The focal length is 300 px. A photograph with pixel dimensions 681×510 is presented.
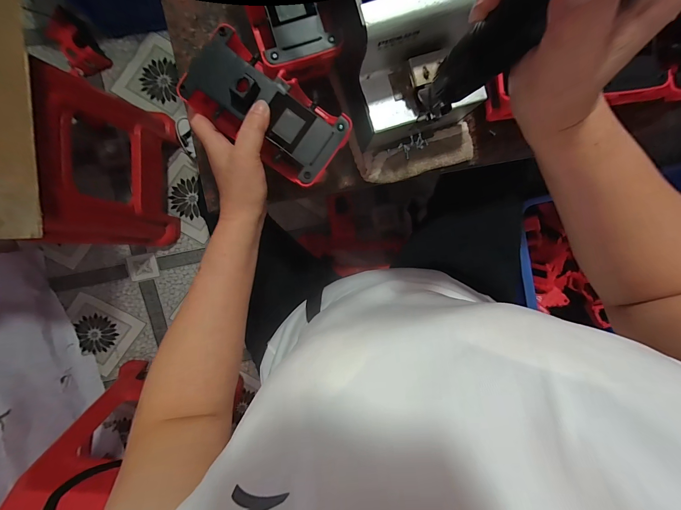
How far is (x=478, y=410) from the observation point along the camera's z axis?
0.474 ft

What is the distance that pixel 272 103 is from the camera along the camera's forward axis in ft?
0.933

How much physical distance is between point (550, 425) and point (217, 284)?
26.3 centimetres

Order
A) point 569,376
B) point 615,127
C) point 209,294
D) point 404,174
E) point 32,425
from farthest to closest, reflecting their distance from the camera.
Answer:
point 32,425 > point 404,174 > point 209,294 > point 615,127 > point 569,376

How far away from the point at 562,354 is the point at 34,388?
1293 mm

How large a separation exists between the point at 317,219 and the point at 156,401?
2.746ft

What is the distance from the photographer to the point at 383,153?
0.369 m

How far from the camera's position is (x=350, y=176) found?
382 mm

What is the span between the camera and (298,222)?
104.7cm

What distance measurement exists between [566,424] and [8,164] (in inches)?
28.64

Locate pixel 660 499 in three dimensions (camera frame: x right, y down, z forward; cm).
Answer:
(11.6, 8.8, 11.0)

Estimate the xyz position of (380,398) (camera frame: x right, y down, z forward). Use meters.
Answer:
(0.020, 0.071, 0.150)

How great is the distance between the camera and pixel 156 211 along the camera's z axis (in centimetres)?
87.8

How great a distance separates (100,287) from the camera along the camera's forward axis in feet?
3.308

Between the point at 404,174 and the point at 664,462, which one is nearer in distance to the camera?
the point at 664,462

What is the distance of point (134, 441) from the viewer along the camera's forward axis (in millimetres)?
256

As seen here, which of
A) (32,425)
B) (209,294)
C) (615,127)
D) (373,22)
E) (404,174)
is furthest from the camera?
(32,425)

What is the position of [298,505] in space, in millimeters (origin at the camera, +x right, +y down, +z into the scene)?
(-17, 102, 123)

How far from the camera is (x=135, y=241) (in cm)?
93.2

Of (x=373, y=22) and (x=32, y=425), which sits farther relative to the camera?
(x=32, y=425)

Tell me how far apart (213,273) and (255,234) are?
0.180 feet

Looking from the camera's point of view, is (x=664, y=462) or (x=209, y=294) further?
(x=209, y=294)

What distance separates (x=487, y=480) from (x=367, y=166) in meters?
0.308
